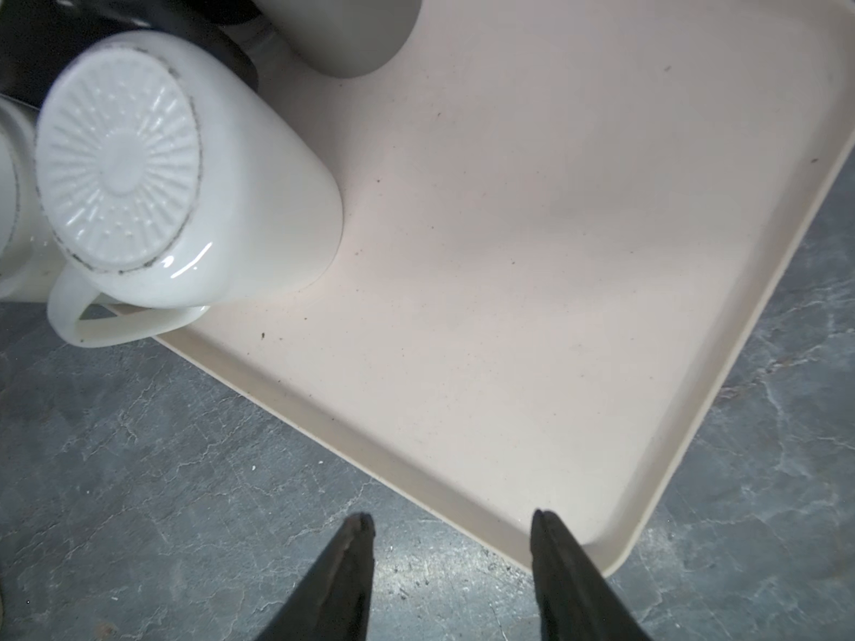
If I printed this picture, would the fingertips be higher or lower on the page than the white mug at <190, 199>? In the picture, the fingertips appear lower than the white mug at <190, 199>.
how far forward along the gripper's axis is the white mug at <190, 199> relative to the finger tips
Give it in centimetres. Looks like 6.4 cm.
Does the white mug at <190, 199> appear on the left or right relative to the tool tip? Hmm, left.
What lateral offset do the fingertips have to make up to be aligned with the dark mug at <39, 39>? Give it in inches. Should be 5.9 in left.
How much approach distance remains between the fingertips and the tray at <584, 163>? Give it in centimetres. The tray at <584, 163> is 12.8 cm ahead.
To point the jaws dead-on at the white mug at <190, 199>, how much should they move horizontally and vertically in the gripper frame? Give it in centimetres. It's 8.5 cm left and 6.8 cm up in the gripper's frame.
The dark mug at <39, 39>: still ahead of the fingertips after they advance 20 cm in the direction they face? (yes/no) No.
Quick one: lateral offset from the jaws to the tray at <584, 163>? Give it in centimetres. 6.7 cm right, approximately.
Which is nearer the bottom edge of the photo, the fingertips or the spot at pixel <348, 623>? The spot at pixel <348, 623> is closer to the bottom edge than the fingertips.
